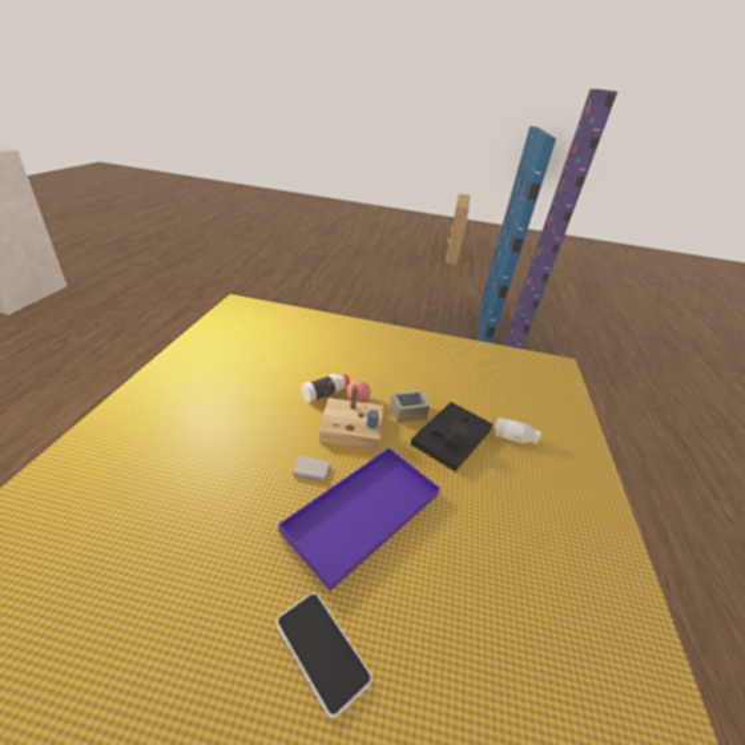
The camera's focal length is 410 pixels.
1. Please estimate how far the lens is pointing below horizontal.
Around 36°.
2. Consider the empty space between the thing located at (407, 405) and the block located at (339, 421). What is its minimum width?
Around 2.9 cm.
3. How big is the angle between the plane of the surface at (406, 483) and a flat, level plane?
Around 0°.
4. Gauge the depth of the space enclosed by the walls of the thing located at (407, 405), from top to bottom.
Around 3.6 cm.
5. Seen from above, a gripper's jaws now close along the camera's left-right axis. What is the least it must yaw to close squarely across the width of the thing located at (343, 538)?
Around 41°.
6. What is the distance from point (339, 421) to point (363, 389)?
Around 10.9 cm.
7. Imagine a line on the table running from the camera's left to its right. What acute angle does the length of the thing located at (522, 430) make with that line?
Around 16°.
